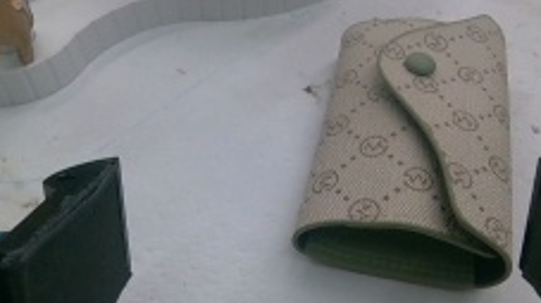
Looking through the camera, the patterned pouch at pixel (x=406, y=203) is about 14.2 cm away.
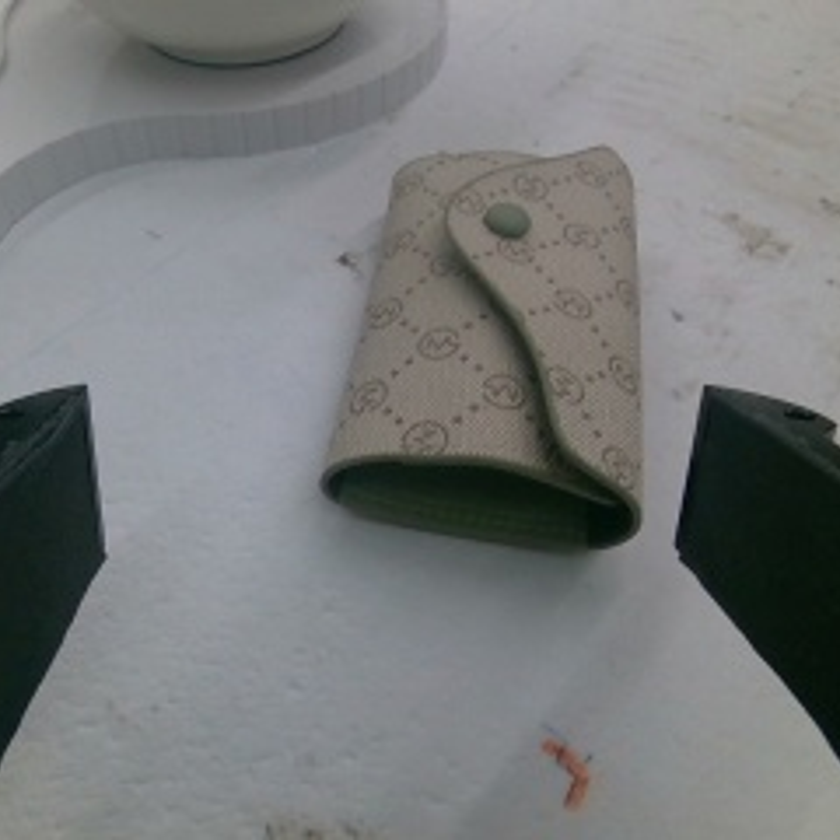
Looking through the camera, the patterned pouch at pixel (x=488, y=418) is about 14.4 cm away.
